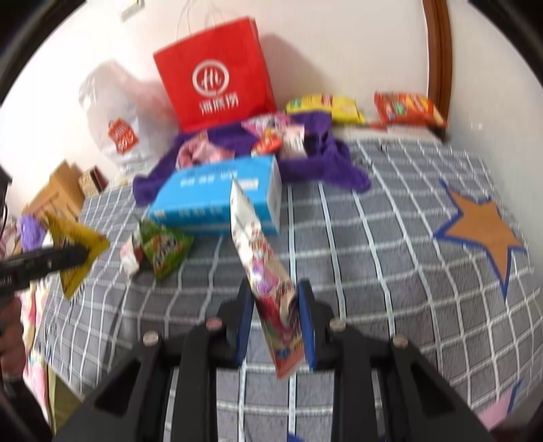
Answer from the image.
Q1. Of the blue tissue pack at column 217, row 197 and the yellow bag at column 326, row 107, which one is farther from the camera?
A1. yellow bag

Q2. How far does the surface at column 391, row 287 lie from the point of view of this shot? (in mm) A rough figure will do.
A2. 169

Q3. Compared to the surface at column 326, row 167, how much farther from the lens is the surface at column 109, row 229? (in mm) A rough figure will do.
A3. 57

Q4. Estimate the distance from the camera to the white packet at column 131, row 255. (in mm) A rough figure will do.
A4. 227

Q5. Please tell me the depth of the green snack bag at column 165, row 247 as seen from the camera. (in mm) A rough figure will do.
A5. 221

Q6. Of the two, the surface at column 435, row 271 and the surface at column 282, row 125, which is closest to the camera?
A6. surface at column 435, row 271

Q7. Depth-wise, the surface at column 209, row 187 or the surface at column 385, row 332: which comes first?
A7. surface at column 385, row 332

